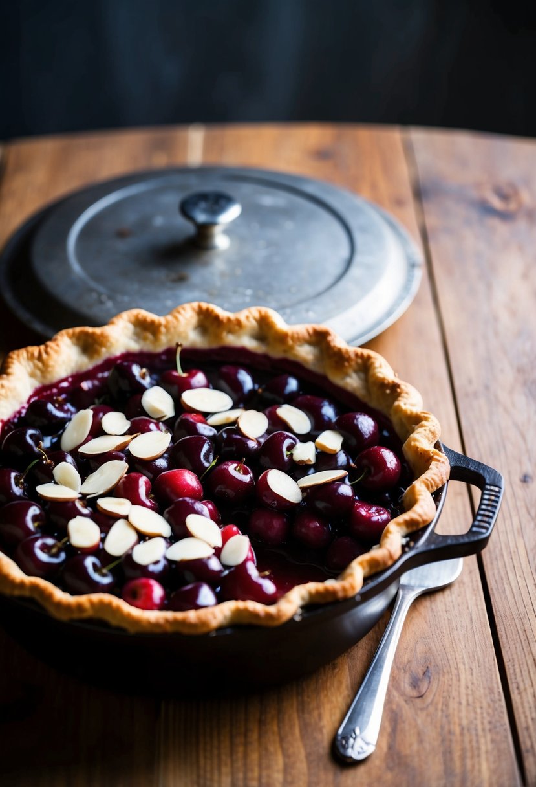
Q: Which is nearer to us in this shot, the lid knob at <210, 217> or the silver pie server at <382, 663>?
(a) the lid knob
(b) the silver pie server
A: (b) the silver pie server
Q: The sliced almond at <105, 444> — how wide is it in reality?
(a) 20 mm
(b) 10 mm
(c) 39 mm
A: (b) 10 mm
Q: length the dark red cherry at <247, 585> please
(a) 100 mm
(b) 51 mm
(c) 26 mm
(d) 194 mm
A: (c) 26 mm
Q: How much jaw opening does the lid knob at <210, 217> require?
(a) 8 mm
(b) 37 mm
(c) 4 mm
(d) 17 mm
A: (b) 37 mm
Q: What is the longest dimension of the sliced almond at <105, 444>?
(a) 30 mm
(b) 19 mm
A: (a) 30 mm
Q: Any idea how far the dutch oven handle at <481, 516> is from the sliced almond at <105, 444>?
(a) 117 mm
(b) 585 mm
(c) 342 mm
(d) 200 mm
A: (d) 200 mm
